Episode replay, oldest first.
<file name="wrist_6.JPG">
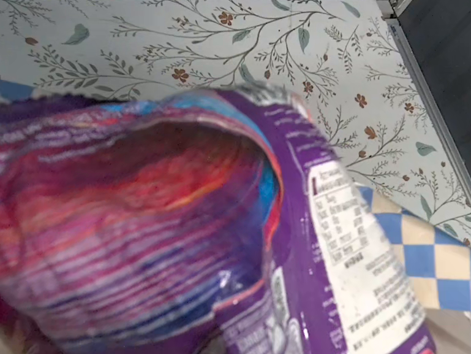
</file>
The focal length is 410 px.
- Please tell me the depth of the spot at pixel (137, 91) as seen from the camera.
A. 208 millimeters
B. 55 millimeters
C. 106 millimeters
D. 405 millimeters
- D
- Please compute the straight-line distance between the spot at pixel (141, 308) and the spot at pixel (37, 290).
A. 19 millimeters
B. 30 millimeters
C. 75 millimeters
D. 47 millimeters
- A
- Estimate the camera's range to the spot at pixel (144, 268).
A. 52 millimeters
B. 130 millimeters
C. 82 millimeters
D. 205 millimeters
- C
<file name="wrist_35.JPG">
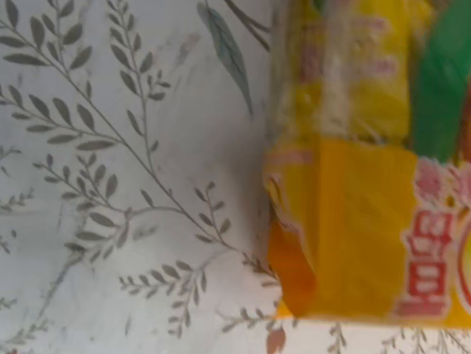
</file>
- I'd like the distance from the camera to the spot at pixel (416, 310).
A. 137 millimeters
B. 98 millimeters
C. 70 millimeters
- B
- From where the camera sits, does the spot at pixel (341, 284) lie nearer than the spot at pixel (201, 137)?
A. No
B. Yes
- B
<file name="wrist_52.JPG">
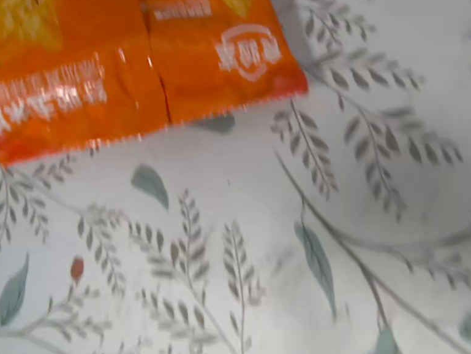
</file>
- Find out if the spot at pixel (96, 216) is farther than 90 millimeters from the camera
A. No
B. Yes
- B
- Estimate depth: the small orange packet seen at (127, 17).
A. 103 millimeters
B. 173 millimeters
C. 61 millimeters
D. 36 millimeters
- B
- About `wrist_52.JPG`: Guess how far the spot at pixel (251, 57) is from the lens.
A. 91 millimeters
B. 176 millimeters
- B
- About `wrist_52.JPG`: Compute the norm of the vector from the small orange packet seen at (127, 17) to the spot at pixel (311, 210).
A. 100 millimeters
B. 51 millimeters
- A
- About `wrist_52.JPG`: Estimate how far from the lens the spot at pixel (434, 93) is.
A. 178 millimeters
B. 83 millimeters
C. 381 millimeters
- A
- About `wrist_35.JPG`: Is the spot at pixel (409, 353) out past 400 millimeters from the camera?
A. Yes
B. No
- B
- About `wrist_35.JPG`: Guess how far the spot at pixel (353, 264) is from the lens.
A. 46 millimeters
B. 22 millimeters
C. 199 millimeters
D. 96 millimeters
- D
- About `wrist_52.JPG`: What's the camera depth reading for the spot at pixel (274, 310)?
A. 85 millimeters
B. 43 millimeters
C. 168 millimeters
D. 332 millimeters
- C
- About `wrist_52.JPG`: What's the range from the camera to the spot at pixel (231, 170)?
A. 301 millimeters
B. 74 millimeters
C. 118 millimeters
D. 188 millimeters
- D
